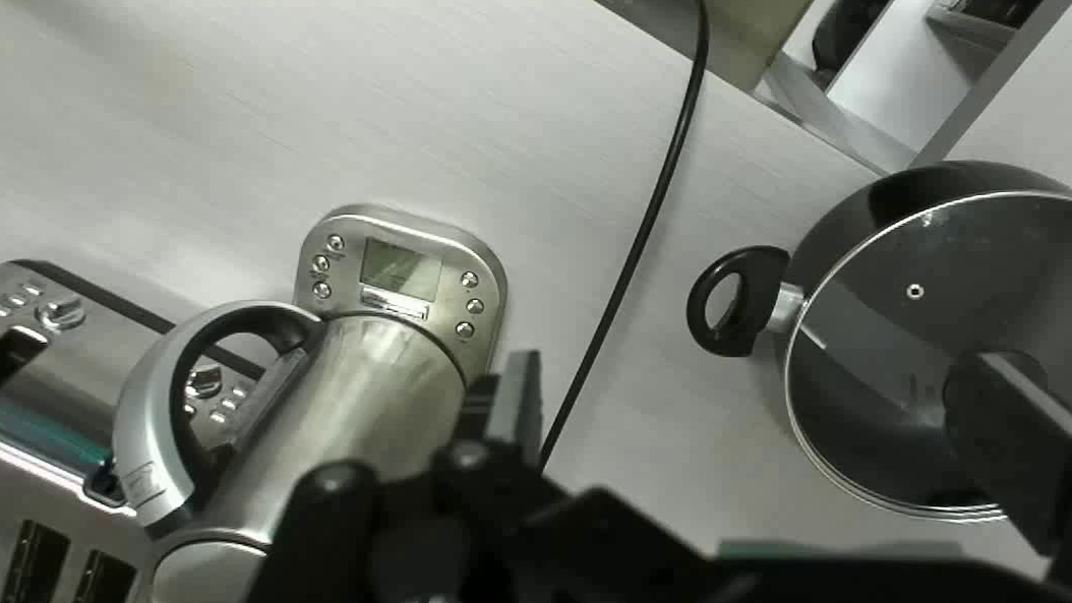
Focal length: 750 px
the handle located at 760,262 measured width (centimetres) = 5.4
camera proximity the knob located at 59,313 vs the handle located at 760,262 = handle
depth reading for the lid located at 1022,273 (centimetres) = 53.8
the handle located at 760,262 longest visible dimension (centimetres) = 7.7
